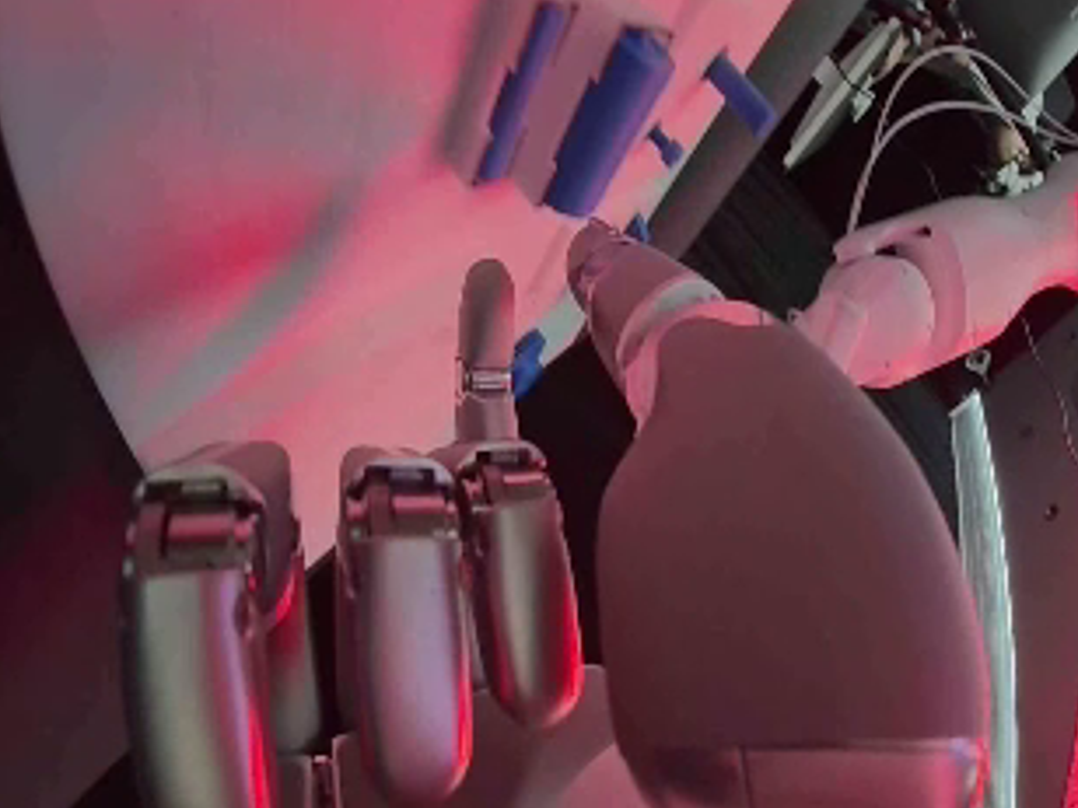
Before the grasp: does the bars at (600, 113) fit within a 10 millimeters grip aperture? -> no
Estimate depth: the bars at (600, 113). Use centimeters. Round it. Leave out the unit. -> 14
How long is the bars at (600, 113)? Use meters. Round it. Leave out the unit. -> 0.06
